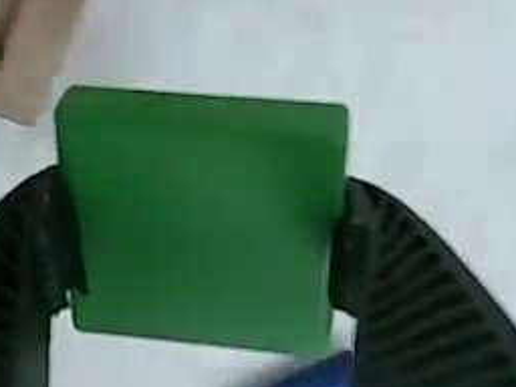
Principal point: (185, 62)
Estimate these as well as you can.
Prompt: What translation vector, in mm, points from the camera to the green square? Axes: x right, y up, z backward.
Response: (2, -22, -124)

